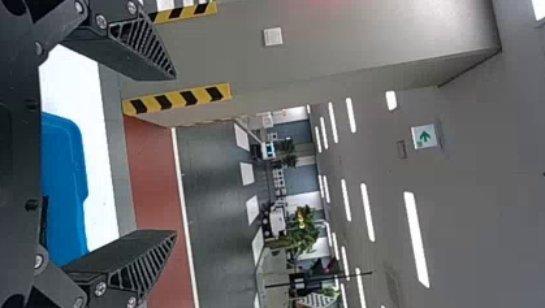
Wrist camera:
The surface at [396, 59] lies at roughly 1.9 m from the camera.
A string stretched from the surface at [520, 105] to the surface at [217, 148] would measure 3.6 m.
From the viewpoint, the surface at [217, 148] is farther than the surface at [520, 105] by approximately 2.6 m.
